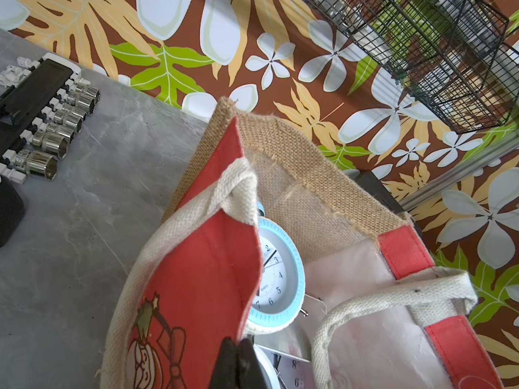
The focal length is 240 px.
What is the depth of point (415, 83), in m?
0.408
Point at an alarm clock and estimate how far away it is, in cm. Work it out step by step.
Location: (278, 300)
Opposite edges: (272, 332), (284, 231)
Size in the image = sqrt((284 - 272)^2 + (332 - 231)^2) = 102 px
Actual size ≈ 7.3 cm
Depth = focal length * actual size / size in the image = 240 * 7.3 / 102 = 17.2 cm
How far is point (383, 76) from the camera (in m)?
0.532
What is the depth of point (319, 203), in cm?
20.3
